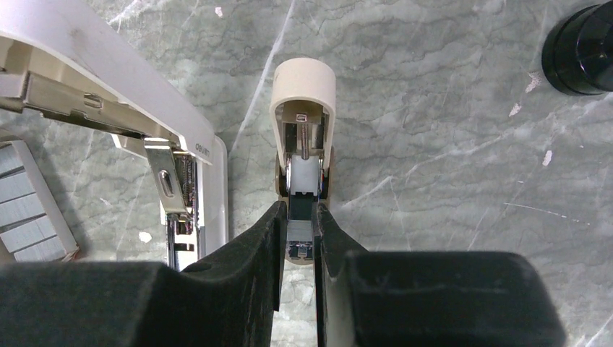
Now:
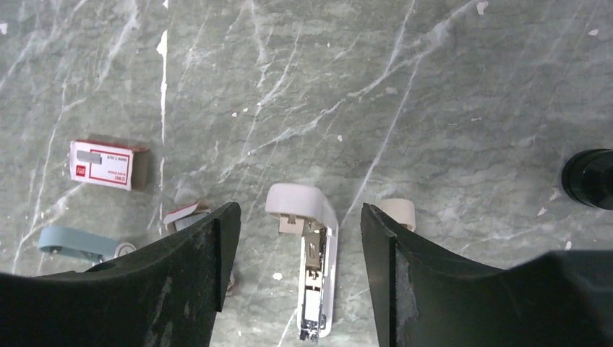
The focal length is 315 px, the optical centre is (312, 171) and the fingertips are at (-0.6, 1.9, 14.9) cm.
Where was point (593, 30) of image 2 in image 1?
out of view
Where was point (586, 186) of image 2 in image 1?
[583, 55]
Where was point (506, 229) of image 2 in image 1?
[467, 139]
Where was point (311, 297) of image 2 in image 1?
[186, 259]
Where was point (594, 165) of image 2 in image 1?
[590, 28]
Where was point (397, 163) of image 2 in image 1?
[309, 48]
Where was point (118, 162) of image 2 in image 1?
out of view
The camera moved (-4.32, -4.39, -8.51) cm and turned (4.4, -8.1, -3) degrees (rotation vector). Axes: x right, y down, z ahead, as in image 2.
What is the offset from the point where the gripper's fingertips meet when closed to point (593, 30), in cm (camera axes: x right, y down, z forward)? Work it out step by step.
In image 1: out of view, so can't triangulate
Depth: about 21.8 cm
Right of the camera: about 19.7 cm
Down from the camera: about -9.9 cm
Offset = (right, down, depth) - fingertips = (19.7, -9.9, 21.8) - (-0.6, 1.9, 14.9) = (20.3, -11.8, 6.9) cm
Would closing now pinch that exact spot? no
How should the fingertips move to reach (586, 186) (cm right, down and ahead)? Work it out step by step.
In image 1: (583, 55)
Lens distortion: small
With the camera's turn undone = (583, 55) rotated by (-4.4, 8.1, 3) degrees = (669, 84)
Parallax in y = 84 - 186 = -102 px
Pixels from centre = 84 - 171 = -87 px
Depth = (focal length * move down - pixels from centre * move ahead) / parallax = (315 * (-4.39) - (-87) * (-8.51)) / (-102) = (-1382.85 - 740.37) / (-102) = -2123.22 / (-102) = 20.8 cm
Right of the camera: about 18.4 cm
Down from the camera: about 1.0 cm
Offset = (right, down, depth) - fingertips = (18.4, 1.0, 20.8) - (-0.6, 1.9, 14.9) = (19.0, -0.9, 5.9) cm
Would closing now pinch that exact spot? no
